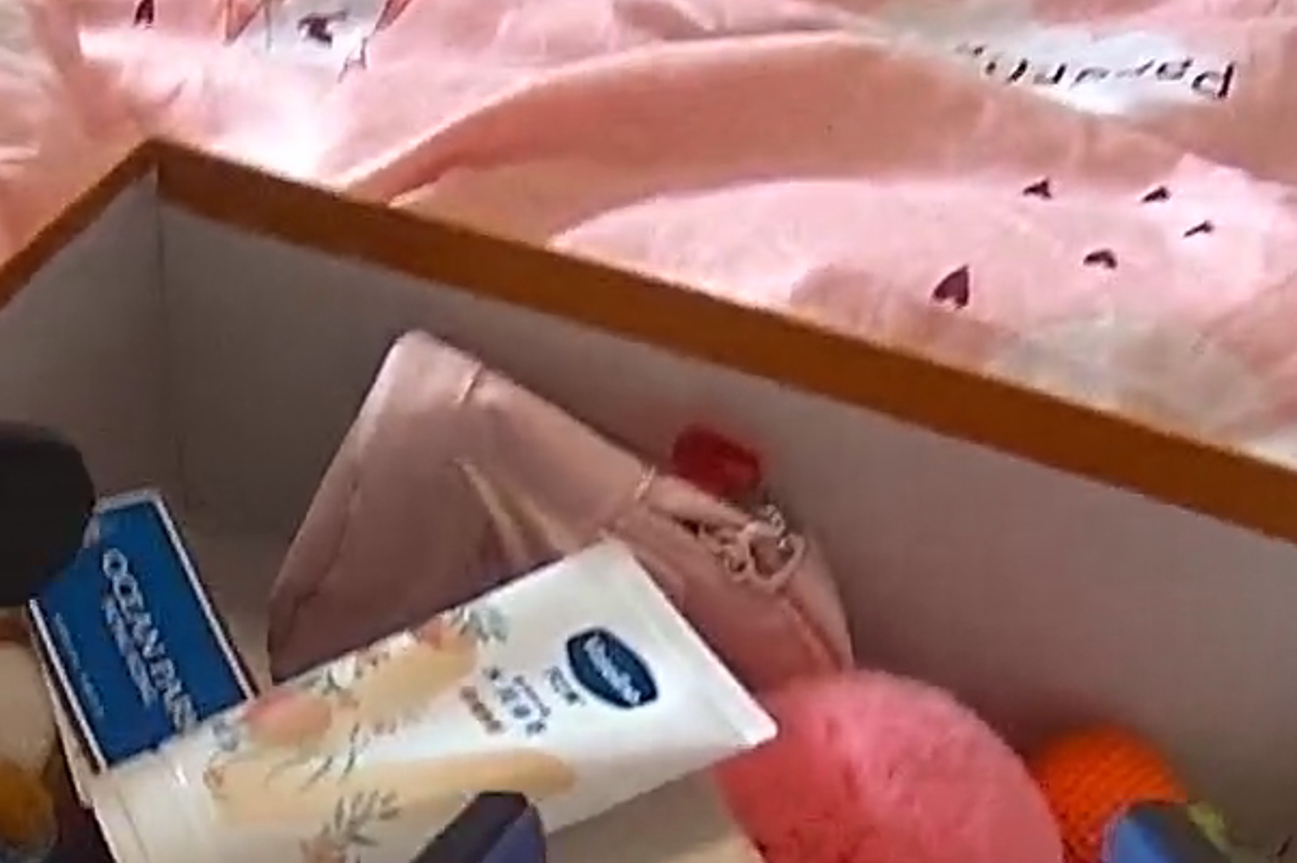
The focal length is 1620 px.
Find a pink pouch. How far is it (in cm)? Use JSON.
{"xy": [456, 488], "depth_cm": 31.5}
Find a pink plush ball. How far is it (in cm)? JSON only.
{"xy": [913, 848], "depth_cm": 28.7}
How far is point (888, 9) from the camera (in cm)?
70.5
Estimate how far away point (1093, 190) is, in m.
0.525
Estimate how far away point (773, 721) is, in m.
0.306
